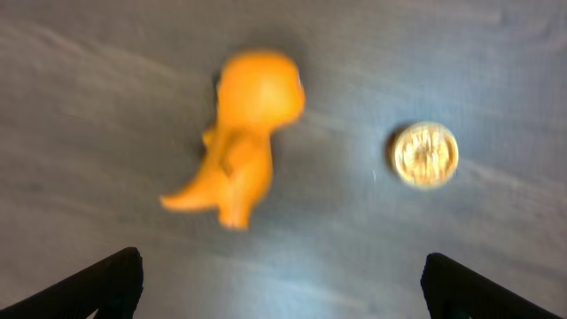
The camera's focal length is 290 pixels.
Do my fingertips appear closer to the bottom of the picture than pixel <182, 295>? no
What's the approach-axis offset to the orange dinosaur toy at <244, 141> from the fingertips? 14.1 cm
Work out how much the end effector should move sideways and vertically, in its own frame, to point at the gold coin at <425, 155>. right: 11.6 cm and down: 2.7 cm
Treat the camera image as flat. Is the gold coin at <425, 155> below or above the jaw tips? above
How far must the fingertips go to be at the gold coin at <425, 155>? 18.5 cm
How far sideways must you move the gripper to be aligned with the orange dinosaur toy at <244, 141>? left: 3.1 cm
